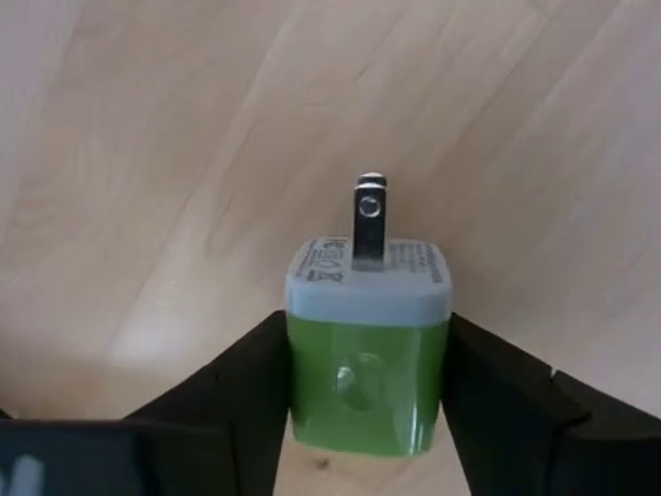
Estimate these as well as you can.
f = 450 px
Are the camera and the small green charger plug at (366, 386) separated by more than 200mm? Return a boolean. false
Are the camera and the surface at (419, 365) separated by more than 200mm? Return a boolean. false
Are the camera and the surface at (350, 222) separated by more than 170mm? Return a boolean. false
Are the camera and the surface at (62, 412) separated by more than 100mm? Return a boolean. true
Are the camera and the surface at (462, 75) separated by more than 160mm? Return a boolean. false
